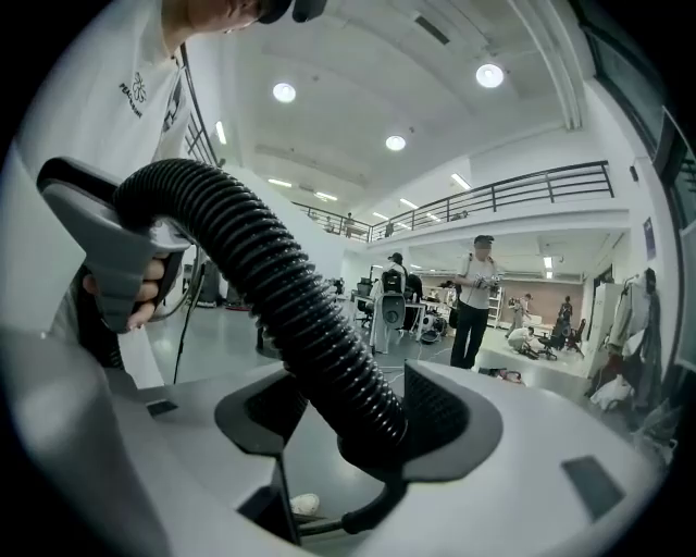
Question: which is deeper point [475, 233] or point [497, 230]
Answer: Point [475, 233].

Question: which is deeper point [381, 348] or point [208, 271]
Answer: Point [208, 271].

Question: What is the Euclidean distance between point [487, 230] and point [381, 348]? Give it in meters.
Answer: Approx. 3.32 m.

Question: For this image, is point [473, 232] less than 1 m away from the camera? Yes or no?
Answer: No.

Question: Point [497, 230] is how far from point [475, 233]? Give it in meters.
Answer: Approx. 0.51 m.

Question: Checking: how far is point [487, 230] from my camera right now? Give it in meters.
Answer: Approx. 2.88 m.

